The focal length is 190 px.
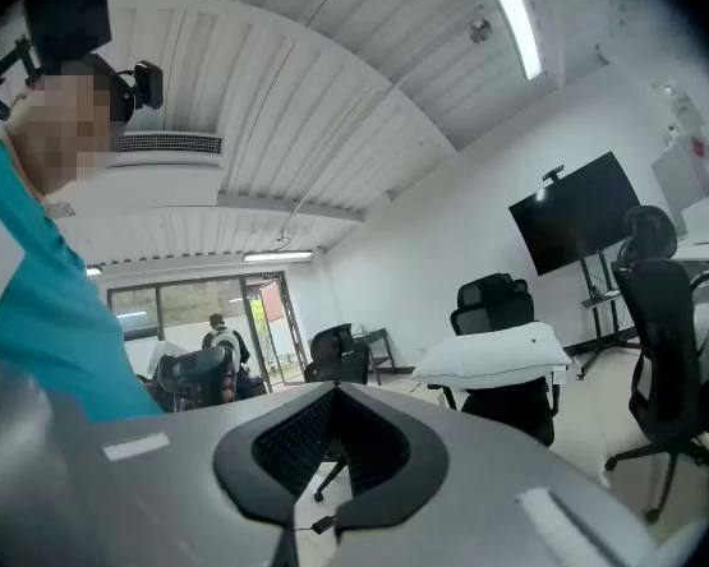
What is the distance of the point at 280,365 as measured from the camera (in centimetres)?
347.2

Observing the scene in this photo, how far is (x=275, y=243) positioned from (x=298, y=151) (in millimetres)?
1961

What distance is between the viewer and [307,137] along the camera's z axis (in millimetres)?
1576

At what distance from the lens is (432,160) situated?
2.326 meters

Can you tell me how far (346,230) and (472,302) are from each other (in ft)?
9.470

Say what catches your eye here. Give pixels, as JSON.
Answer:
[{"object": "cushion", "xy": [495, 355]}, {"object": "person", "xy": [215, 344]}]

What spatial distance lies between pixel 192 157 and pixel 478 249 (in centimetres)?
287.1

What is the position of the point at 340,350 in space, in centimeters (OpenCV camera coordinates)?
(-7.5, 36.8, 102.1)

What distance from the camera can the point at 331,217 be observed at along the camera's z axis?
2849 millimetres

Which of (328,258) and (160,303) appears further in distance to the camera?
(328,258)

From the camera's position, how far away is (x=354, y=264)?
3.563 meters

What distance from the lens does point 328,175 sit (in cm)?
220.3

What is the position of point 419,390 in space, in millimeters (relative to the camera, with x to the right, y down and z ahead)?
(863, 1371, 2255)

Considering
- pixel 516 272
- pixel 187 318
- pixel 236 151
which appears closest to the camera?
pixel 236 151

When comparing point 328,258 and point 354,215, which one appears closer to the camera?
point 354,215

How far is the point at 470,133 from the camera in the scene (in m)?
1.915

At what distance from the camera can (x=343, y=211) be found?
3037 mm

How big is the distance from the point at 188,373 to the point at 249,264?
3.868 metres
